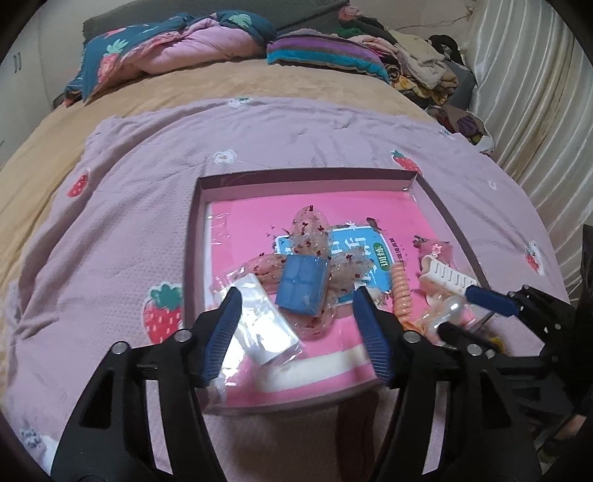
**Question:** Toward the sequinned bow: must the shallow tray at (196, 222) shift left or right in the frame?
1) right 2) left
**Answer:** 1

**Question:** From the camera's view, to reach the shallow tray at (196, 222), which way must the blue box at (303, 283) travel horizontally?
1) right 2) left
**Answer:** 2

**Question:** Camera stays still; the pearl hair ornament moves. Right or left to be horizontally centred?
1) left 2) right
**Answer:** 1

**Question:** As seen in the frame, should the pearl hair ornament be carried up or down to reach the sequinned bow?
1) up 2) down
**Answer:** 1

**Question:** Looking at the gripper camera image, is the blue box at (303, 283) wider than 6 centimeters?
1) No 2) Yes
**Answer:** 1

